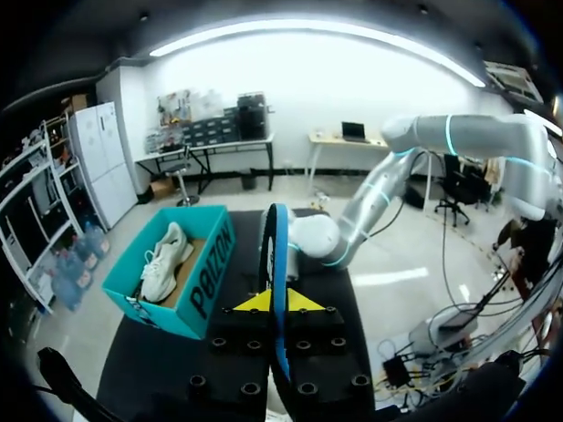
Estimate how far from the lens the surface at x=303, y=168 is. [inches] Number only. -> 120.3
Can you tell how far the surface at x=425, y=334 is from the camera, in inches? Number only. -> 25.2
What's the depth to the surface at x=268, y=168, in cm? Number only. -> 310.7
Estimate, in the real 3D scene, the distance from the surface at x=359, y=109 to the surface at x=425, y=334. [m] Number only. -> 2.907
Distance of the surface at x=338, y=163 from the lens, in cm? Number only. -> 304.3
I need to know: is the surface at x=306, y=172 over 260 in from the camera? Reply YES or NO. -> NO.
